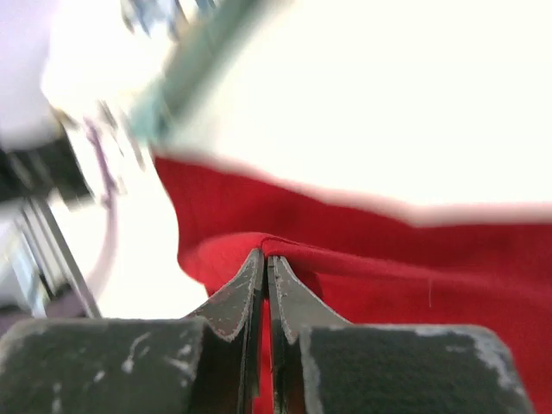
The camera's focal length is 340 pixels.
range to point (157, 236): 19.3 in.
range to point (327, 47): 15.8 in.
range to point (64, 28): 20.3 in.
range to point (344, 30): 15.4 in.
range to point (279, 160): 16.1 in.
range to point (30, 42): 20.4 in.
